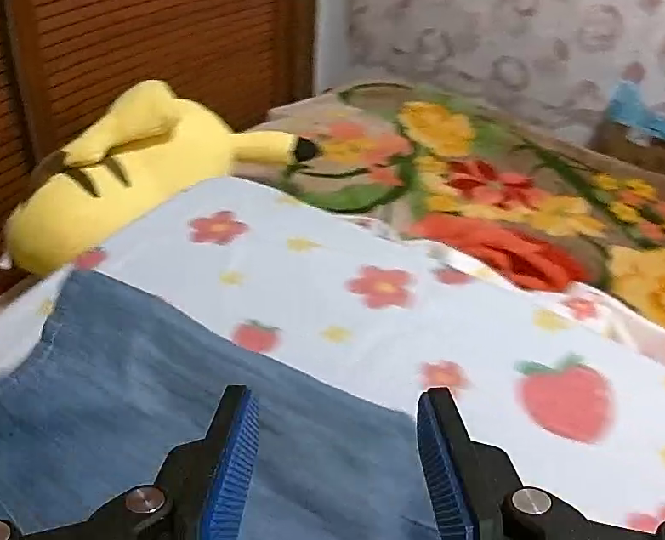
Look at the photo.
Depth of the spot at (515, 378) from the viewer? Answer: 37 cm
Depth of the spot at (268, 86) from the viewer? Answer: 123 cm
Depth of the spot at (187, 263) from the viewer? Answer: 45 cm
